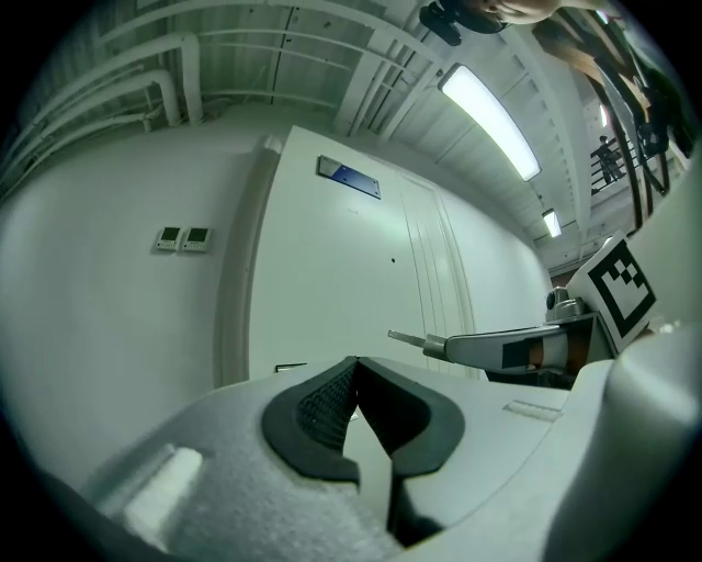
1. I want to know how far the surface at x=371, y=154 is from the camera.
839 mm.
2. Out of the surface at x=339, y=269 and the surface at x=267, y=272, which is closer in?
The surface at x=267, y=272.
3. What is the distance between the camera and the surface at x=451, y=247?
811 mm.
4. Kindly provide the distance between the surface at x=451, y=247 and the surface at x=309, y=276.
767 mm.
5. For this image, determine the depth of the surface at x=201, y=253.
393 mm.
6. What's the as-the-crow-flies distance from the surface at x=267, y=272 to the surface at x=290, y=248?
94 mm.
7. Depth of the surface at x=309, y=276 from the viewer?
442 mm.
